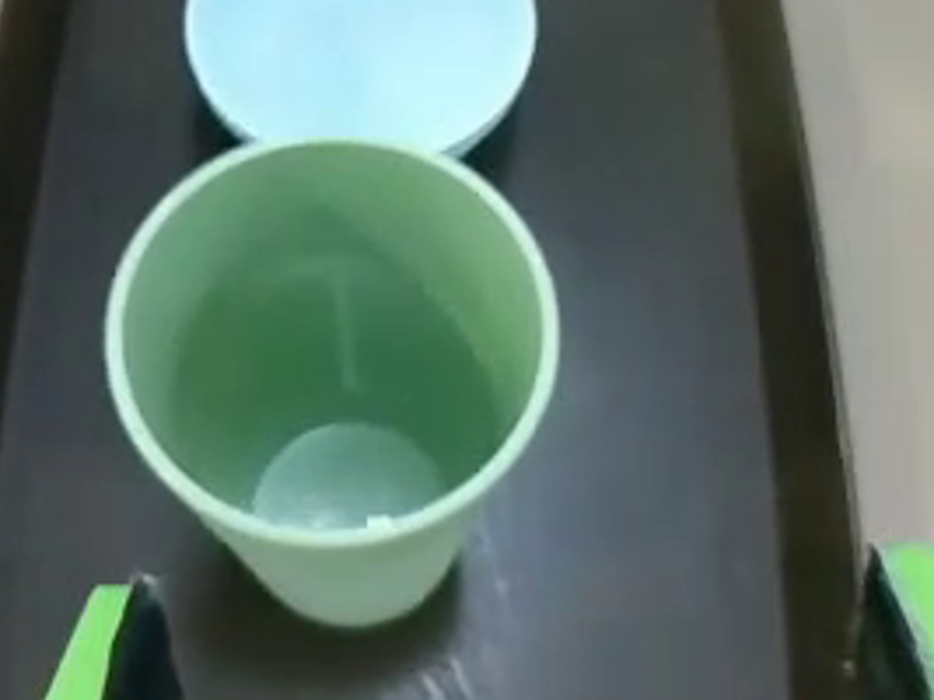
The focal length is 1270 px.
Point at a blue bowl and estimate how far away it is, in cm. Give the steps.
Location: (362, 12)
Edge pixels: (187, 4), (536, 28)
Size in pixels = √((536 - 187)² + (28 - 4)²) = 350 px
Real size ≈ 11.3 cm
Depth = focal length × real size / size in pixels = 1270 × 11.3 / 350 = 41.0 cm
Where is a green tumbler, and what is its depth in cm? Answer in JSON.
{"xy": [334, 369], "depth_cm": 35.4}
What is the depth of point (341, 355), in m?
0.346
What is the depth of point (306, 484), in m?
0.380
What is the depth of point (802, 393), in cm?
39.0
